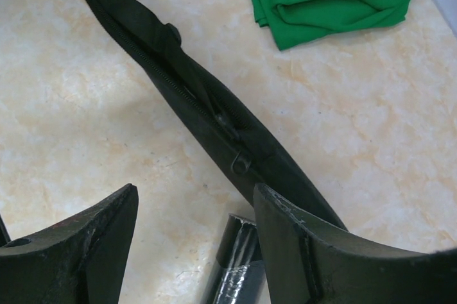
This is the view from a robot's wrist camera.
Q: To keep clear of the black tube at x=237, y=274, which way should the gripper head, right or left, from the camera's view?
A. right B. left
A: B
Q: Which side edge of the frame is the green cloth at x=301, y=18 farthest from: left or right?
A. left B. right
A: A
